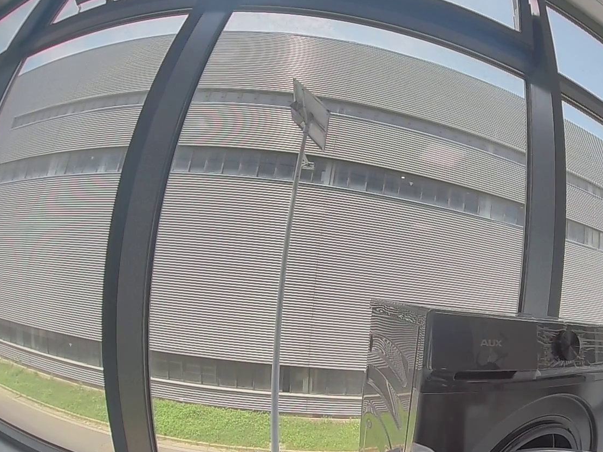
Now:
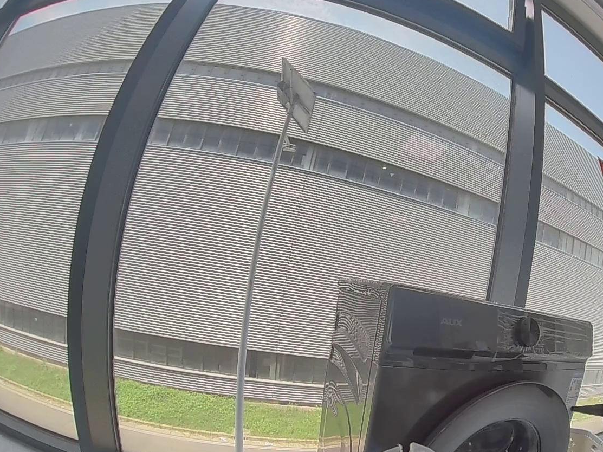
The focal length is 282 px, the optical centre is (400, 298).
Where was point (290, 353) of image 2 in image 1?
[322, 367]
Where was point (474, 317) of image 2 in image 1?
[513, 335]
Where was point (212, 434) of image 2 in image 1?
[248, 450]
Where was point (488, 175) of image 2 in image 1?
[510, 177]
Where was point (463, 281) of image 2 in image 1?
[494, 285]
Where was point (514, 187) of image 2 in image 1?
[538, 188]
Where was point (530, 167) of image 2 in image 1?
[553, 167]
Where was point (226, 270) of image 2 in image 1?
[255, 289]
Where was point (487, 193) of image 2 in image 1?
[511, 194]
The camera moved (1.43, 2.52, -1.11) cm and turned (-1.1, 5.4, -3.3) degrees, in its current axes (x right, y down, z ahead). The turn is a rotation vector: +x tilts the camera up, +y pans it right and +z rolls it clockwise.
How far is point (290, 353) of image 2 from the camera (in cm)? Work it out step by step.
Match in image 1: (322, 367)
Lens distortion: small
Without the rotation = (322, 367) rotated by (1.1, -5.4, 3.3) degrees = (289, 358)
Shift in y = 358 - 353 = 5 px, too small to triangulate
Depth by eye: about 93.8 cm
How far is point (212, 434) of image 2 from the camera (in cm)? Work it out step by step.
Match in image 1: (248, 450)
Lens distortion: too large to triangulate
Depth by eye: about 85.4 cm
